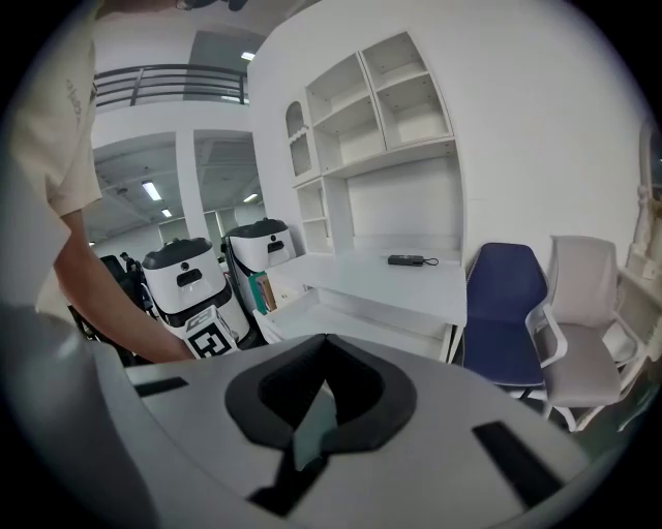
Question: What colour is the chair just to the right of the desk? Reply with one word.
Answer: Blue

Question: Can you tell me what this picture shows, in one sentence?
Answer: A wide-angle view from a gripper shows a white desk with shelves above and an open drawer, two chairs to its right, and a person's arm and two white-and-black machines to its left.

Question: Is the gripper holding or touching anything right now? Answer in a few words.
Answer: No, nothing visible

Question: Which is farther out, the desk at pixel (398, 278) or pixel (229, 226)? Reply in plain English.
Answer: That would be pixel (229, 226).

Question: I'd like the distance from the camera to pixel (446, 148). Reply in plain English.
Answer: Estimated at 49.5 cm.

